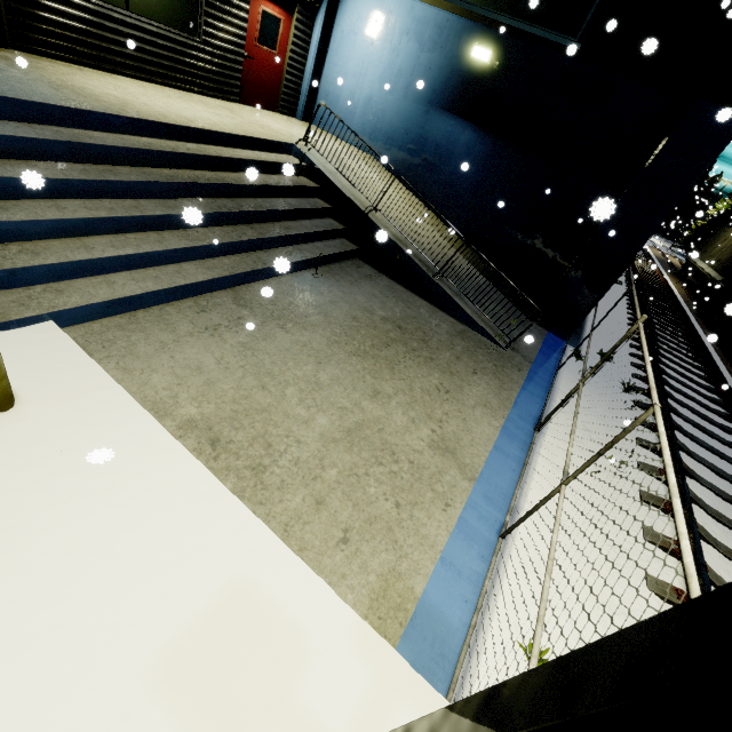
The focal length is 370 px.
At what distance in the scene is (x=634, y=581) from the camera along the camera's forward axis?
4.03 meters

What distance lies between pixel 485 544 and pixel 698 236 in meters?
69.7

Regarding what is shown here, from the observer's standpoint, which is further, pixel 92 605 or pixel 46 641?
pixel 92 605

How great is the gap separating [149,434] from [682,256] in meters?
70.6

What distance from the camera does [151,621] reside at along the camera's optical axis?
2.30 m

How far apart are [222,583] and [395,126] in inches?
456

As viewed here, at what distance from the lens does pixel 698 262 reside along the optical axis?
2581cm

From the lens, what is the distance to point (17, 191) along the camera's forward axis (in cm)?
419

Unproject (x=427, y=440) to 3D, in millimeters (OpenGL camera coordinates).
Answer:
(777, -951, -4645)

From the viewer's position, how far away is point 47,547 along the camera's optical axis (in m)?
2.40

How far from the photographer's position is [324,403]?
4508 mm

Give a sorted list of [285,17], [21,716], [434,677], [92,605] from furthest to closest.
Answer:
[285,17] > [434,677] > [92,605] > [21,716]

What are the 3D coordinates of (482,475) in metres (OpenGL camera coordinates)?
(1.43, -1.35, -4.52)

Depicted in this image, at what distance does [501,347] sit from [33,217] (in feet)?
24.4

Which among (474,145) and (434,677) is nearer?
(434,677)

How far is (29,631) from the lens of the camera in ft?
6.84

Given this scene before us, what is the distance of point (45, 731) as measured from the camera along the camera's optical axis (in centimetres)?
185

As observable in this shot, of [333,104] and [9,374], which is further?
[333,104]

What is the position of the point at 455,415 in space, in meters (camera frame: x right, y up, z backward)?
(1.29, -0.71, -5.25)

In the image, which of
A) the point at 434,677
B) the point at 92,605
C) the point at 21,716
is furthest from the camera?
the point at 434,677

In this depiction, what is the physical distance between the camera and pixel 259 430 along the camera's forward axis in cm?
386

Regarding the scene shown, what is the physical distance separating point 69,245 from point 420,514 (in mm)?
5053

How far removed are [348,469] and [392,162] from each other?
9.94 m
